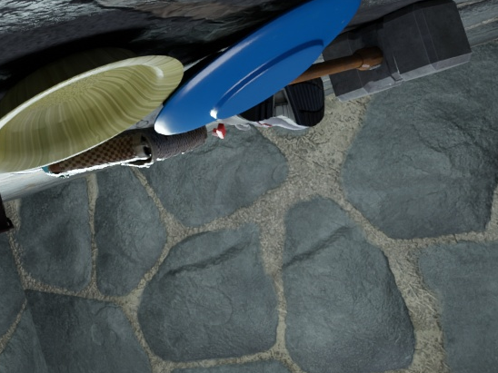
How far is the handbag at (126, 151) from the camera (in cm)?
94.4
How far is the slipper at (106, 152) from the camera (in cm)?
107.3
